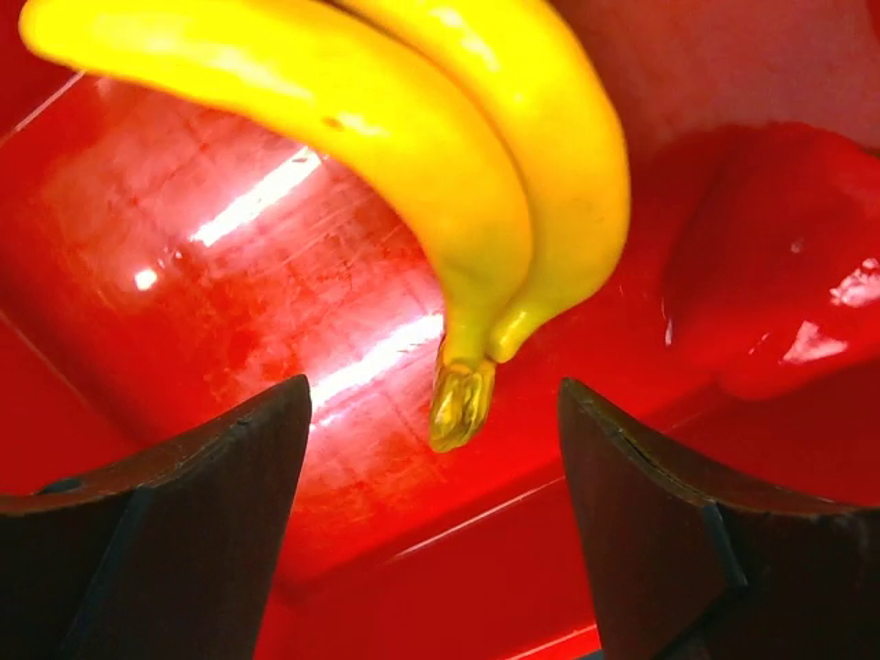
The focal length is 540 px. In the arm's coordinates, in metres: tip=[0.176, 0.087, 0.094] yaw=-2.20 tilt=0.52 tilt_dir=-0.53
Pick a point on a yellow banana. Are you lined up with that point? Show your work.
Yellow banana: pixel (454, 165)
Where the gripper would land: (441, 348)
Gap right in the picture ~ 0.005 m
Gap up in the picture ~ 0.059 m
Picture right, in the arm's axes = (cos(yaw), sin(yaw)) = (cos(-2.20), sin(-2.20)) = (-0.589, -0.808)
Picture up, in the arm's axes = (-sin(yaw), cos(yaw)) = (0.808, -0.589)
Move = gap right * picture right + gap up * picture up = 0.005 * (-0.589, -0.808) + 0.059 * (0.808, -0.589) = (0.045, -0.039) m
New position = tip + move = (0.176, 0.087) + (0.045, -0.039) = (0.221, 0.048) m
Distance to move = sqrt(0.045**2 + (-0.039)**2) = 0.060 m
Lined up (within 0.02 m)? 0.060 >= 0.02, so no
